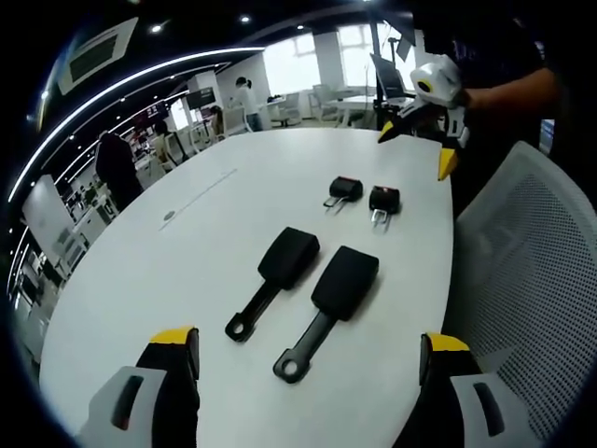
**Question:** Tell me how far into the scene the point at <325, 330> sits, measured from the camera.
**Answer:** I'd estimate 7.7 in.

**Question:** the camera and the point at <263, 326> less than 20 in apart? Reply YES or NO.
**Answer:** YES.

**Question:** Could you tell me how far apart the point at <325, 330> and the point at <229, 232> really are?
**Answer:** About 9.5 in, straight-line.

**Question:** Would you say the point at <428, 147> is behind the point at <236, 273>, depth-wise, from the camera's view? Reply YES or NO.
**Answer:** YES.

